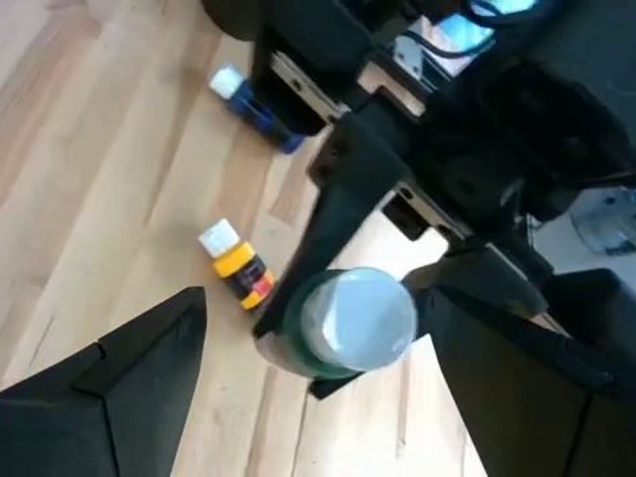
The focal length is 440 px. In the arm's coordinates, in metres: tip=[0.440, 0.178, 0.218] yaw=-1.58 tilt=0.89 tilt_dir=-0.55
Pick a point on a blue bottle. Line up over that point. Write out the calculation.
Blue bottle: at (228, 84)
Where the gripper would land: (330, 308)
Gap right in the image ≈ 0.052 m, ignoring height (the point only appears left of the landing spot because of the viewpoint)
Gap up in the image ≈ 0.238 m
Image right, in the arm's axes = (cos(yaw), sin(yaw)) = (cos(-1.58), sin(-1.58)) = (-0.009, -1.000)
Image up, in the arm's axes = (-sin(yaw), cos(yaw)) = (1.000, -0.009)
Move = gap right × image right + gap up × image up = 0.052 × (-0.009, -1.000) + 0.238 × (1.000, -0.009) = (0.238, -0.054) m
New position = tip + move = (0.440, 0.178) + (0.238, -0.054) = (0.678, 0.124) m
Length of the move = √(0.238² + (-0.054)²) = 0.244 m
Lined up to begin with (within 0.02 m)? 0.244 ≥ 0.02, so no
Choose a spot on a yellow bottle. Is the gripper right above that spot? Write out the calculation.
Yellow bottle: at (240, 266)
Where the gripper would land: (330, 308)
Gap right in the image ≈ 0.073 m, ignoring height (the point only appears left of the landing spot because of the viewpoint)
Gap up in the image ≈ 0.076 m
Image right, in the arm's axes = (cos(yaw), sin(yaw)) = (cos(-1.58), sin(-1.58)) = (-0.009, -1.000)
Image up, in the arm's axes = (-sin(yaw), cos(yaw)) = (1.000, -0.009)
Move = gap right × image right + gap up × image up = 0.073 × (-0.009, -1.000) + 0.076 × (1.000, -0.009) = (0.075, -0.074) m
New position = tip + move = (0.440, 0.178) + (0.075, -0.074) = (0.515, 0.104) m
Length of the move = √(0.075² + (-0.074)²) = 0.105 m
Lined up (within 0.02 m)? 0.105 ≥ 0.02, so no
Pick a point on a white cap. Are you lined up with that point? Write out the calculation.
White cap: at (219, 239)
Where the gripper would land: (330, 308)
Gap right in the image ≈ 0.055 m, ignoring height (the point only appears left of the landing spot because of the viewpoint)
Gap up in the image ≈ 0.096 m
Image right, in the arm's axes = (cos(yaw), sin(yaw)) = (cos(-1.58), sin(-1.58)) = (-0.009, -1.000)
Image up, in the arm's axes = (-sin(yaw), cos(yaw)) = (1.000, -0.009)
Move = gap right × image right + gap up × image up = 0.055 × (-0.009, -1.000) + 0.096 × (1.000, -0.009) = (0.096, -0.056) m
New position = tip + move = (0.440, 0.178) + (0.096, -0.056) = (0.536, 0.122) m
Length of the move = √(0.096² + (-0.056)²) = 0.111 m
Lined up (within 0.02 m)? 0.111 ≥ 0.02, so no
